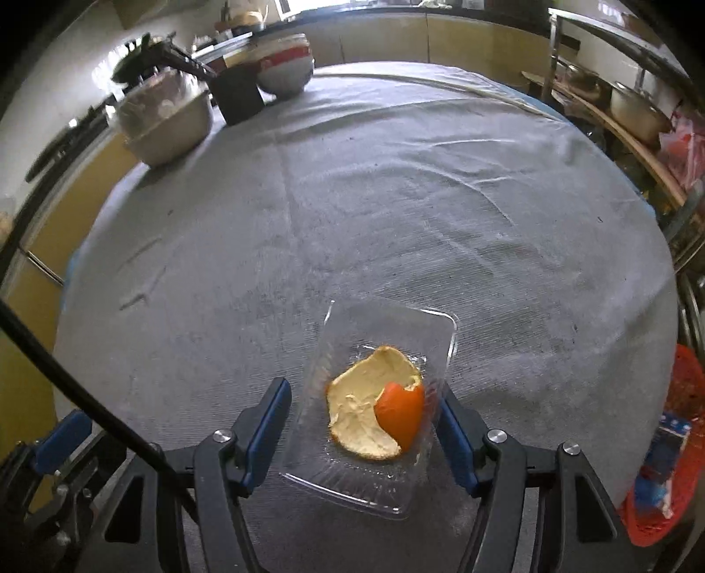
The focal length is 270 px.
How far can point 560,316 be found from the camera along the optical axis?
135 mm

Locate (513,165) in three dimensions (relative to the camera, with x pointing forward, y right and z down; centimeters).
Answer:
(19.9, 14.8, -13.8)

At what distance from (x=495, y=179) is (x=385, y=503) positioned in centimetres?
24.8

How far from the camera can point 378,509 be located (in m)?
0.109

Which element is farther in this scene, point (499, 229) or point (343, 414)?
point (499, 229)

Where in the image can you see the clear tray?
[388, 335]

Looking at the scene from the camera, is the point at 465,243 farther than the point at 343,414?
Yes

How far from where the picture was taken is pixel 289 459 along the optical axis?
0.126 metres

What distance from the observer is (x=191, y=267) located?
0.646ft

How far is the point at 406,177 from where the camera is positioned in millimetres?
203

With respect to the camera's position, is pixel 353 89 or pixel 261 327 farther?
pixel 353 89

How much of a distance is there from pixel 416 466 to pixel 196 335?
0.163m

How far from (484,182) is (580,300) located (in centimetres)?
12.3

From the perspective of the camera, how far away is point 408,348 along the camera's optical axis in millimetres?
143

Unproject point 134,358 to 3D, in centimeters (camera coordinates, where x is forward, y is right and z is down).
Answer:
(16.8, -18.5, 3.9)

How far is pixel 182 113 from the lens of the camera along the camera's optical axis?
262mm

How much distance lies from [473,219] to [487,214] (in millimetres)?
14

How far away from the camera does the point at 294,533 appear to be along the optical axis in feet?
0.347
